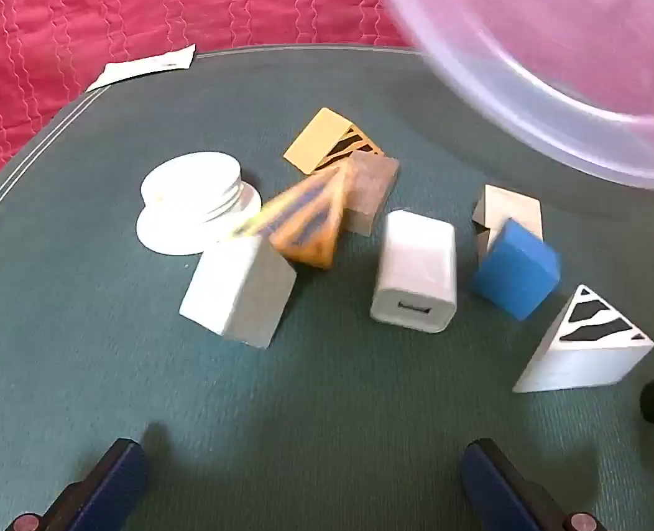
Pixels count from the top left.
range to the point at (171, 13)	46.8 cm
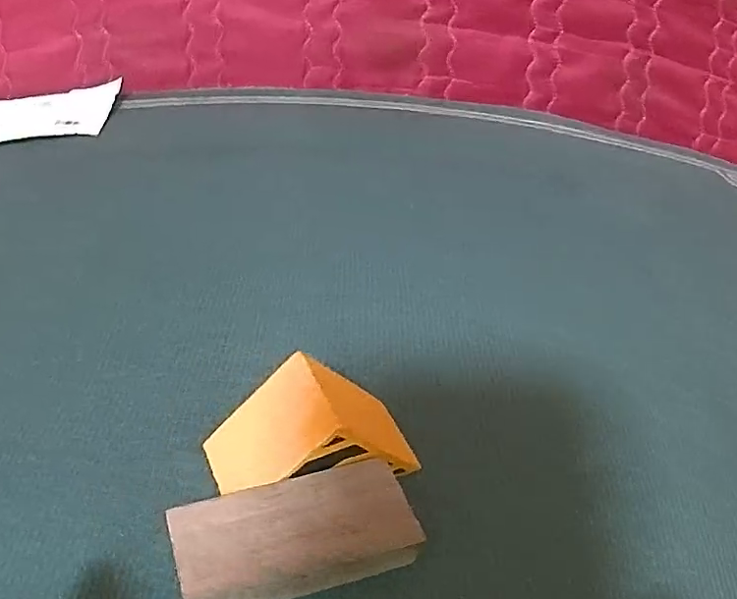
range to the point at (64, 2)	44.4 cm
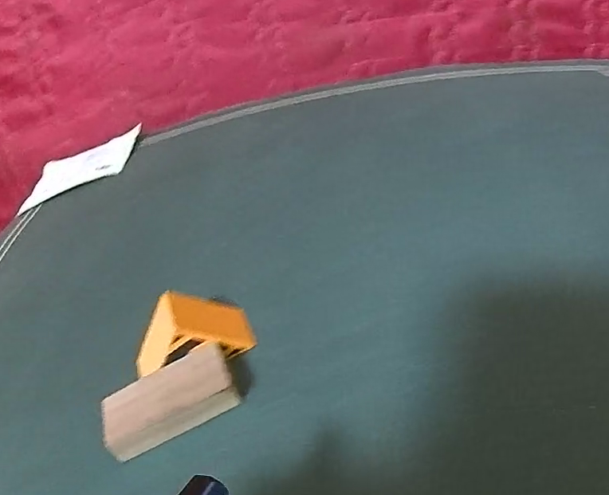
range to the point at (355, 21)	52.9 cm
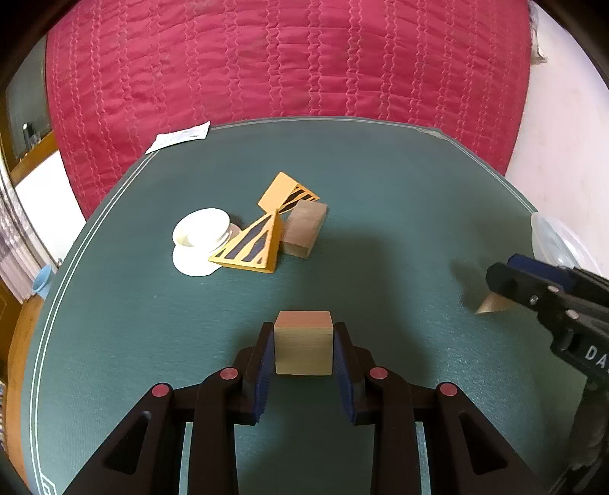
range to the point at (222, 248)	15.0 cm
